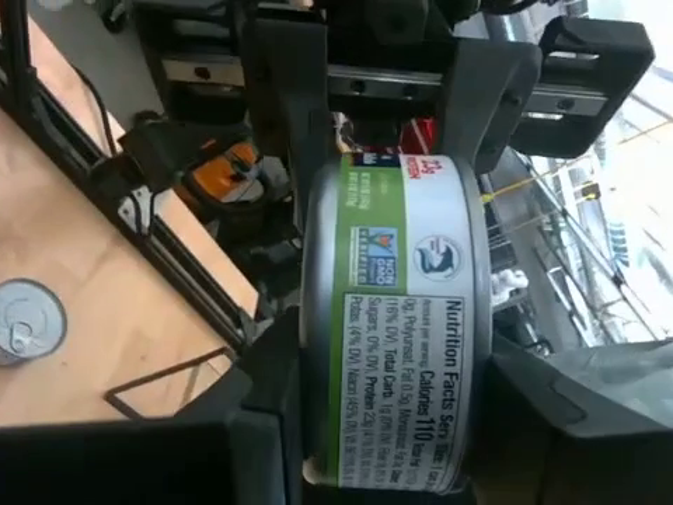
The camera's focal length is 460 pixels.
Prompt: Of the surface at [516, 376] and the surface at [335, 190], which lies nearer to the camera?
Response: The surface at [516, 376].

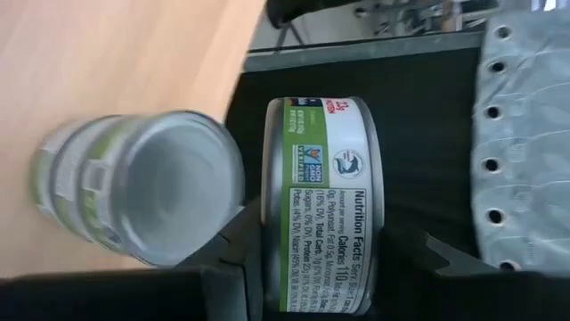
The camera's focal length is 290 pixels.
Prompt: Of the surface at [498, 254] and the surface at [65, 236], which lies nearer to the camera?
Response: The surface at [65, 236].

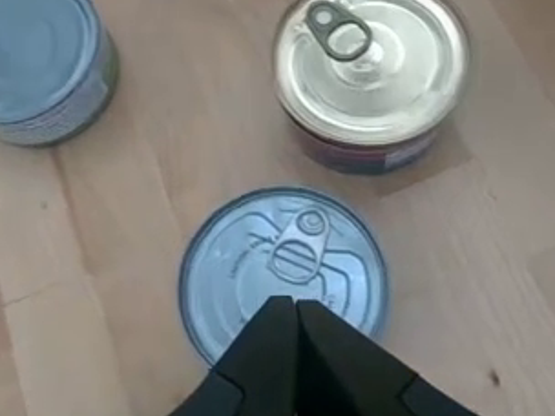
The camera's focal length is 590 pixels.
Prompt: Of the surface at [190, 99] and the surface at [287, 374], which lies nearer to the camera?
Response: The surface at [287, 374].

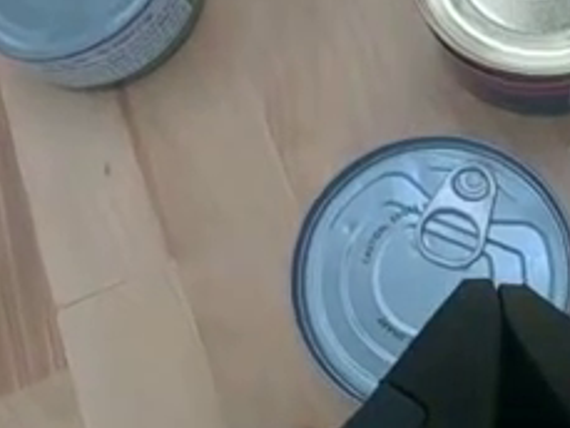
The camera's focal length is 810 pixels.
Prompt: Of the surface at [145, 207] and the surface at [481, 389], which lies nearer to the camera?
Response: The surface at [481, 389].

